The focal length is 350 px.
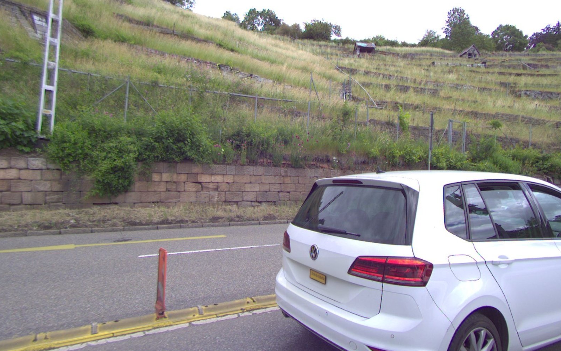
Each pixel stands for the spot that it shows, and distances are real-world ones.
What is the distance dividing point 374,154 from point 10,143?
41.0 ft

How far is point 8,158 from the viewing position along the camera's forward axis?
8457 mm

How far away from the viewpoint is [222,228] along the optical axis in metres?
9.50

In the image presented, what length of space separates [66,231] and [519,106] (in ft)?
127

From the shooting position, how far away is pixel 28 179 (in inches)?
341

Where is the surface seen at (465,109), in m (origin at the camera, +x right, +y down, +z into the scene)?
(14.90, -5.11, 28.11)

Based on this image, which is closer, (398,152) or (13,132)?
(13,132)

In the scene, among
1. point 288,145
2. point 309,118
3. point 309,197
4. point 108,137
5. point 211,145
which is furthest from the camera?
point 309,118

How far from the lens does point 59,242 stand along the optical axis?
7.31m

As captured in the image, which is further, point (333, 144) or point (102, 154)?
point (333, 144)

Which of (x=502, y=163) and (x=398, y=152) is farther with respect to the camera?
(x=502, y=163)

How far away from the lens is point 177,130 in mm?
10489

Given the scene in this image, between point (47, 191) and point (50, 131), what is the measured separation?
1536 mm

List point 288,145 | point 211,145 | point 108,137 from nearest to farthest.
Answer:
point 108,137 < point 211,145 < point 288,145

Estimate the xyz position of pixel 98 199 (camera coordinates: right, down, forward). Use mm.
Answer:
(-5001, 639, 9427)

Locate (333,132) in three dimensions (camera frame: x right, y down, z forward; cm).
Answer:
(230, -180, 1507)

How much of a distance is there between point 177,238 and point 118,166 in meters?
3.12

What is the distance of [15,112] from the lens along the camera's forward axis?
30.0 feet

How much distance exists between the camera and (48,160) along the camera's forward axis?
887 cm

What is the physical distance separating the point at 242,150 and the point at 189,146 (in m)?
1.89

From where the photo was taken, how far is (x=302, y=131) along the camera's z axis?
14.4m

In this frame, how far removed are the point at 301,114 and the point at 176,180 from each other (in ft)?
29.6

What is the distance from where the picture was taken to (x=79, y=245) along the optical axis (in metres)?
7.13
